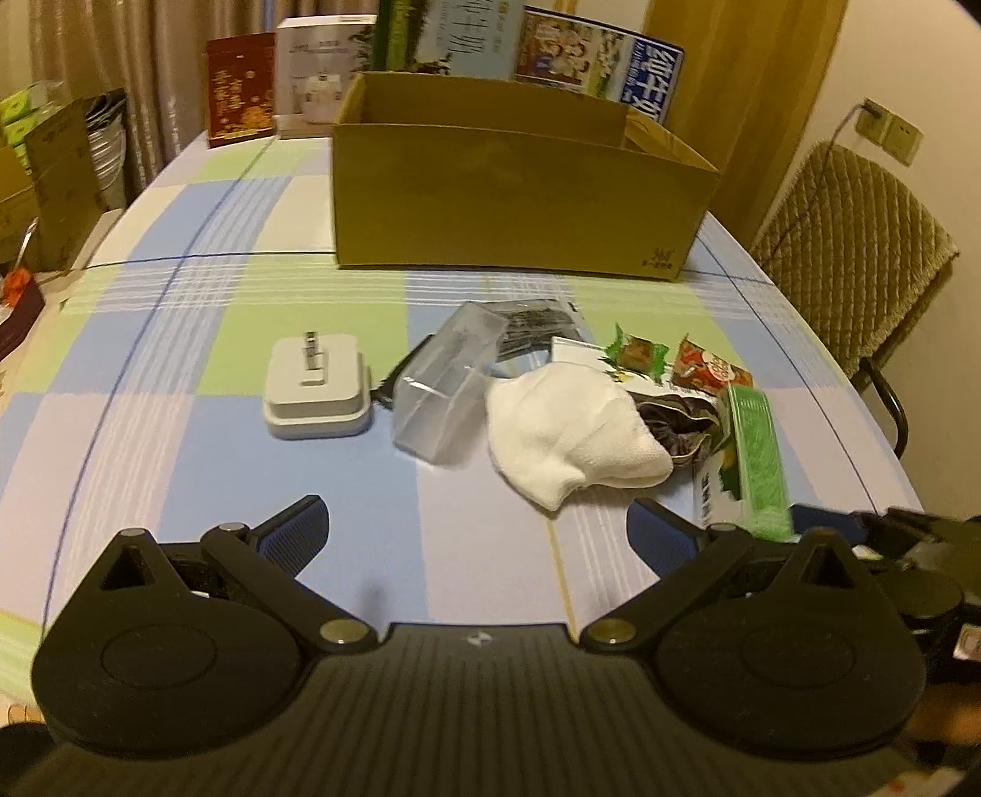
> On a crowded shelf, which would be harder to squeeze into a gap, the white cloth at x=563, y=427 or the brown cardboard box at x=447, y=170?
The brown cardboard box
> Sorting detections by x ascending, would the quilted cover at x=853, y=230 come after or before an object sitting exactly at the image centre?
After
